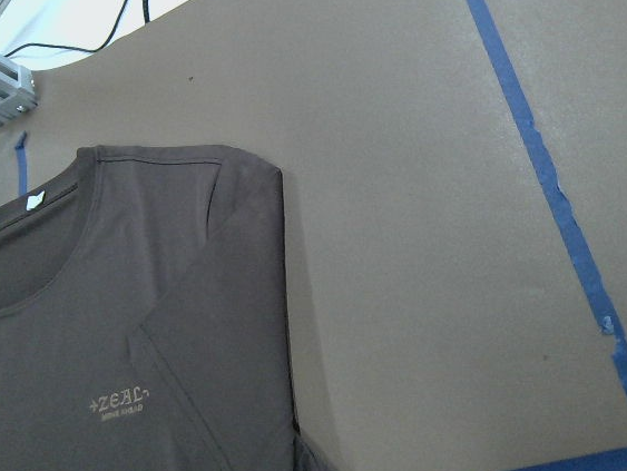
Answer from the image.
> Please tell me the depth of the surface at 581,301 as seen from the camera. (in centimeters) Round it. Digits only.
26
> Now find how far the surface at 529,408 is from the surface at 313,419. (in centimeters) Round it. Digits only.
12
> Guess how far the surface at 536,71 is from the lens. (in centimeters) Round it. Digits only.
30
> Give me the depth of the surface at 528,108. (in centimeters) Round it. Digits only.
30
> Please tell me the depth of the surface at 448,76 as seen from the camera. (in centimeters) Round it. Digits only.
32
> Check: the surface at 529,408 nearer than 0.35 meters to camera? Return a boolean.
True
